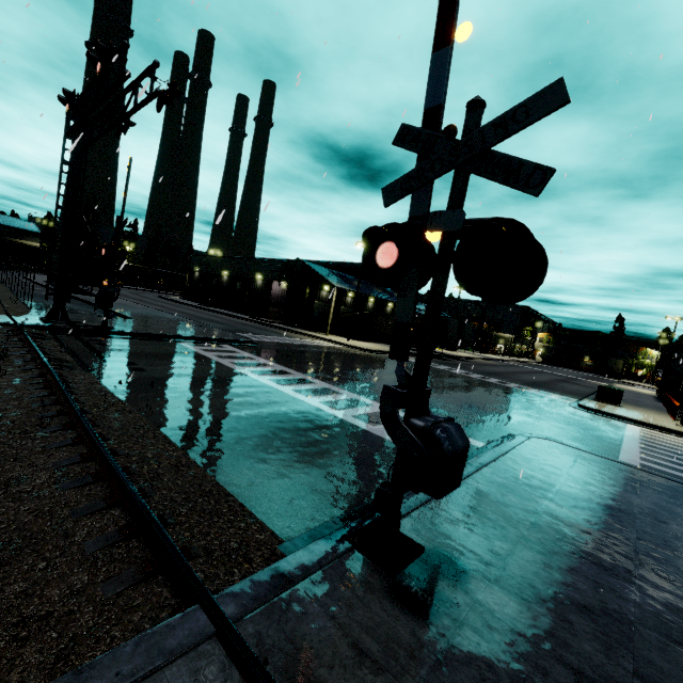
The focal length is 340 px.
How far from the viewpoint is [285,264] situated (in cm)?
4228

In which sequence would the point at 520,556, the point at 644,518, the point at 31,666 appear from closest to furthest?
the point at 31,666 < the point at 520,556 < the point at 644,518

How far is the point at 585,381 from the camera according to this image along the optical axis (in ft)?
149

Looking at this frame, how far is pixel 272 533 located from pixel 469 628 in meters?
2.36

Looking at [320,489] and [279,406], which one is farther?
[279,406]

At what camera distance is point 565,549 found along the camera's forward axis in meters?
4.77

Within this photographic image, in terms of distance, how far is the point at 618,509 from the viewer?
640 centimetres

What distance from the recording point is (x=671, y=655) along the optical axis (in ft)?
10.8

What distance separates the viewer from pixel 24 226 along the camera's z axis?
70.3 meters

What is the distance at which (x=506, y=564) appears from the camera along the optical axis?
4207 mm

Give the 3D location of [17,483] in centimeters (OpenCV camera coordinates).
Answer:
(-399, 176, 421)

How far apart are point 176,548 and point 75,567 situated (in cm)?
90

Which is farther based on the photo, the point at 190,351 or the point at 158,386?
the point at 190,351

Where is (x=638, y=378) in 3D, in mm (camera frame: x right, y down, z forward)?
(61792, 7655, 71000)

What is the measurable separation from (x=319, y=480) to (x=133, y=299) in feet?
145

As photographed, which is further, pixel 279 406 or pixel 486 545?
pixel 279 406

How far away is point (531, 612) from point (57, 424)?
7.47 metres

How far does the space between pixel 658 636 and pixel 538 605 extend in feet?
3.93

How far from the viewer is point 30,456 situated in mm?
4855

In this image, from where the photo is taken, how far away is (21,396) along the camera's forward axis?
690 centimetres

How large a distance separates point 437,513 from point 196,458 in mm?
4051

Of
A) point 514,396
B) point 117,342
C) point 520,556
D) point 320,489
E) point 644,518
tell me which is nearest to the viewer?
point 520,556

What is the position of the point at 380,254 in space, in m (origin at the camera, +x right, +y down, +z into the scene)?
(0.46, -1.03, 4.06)
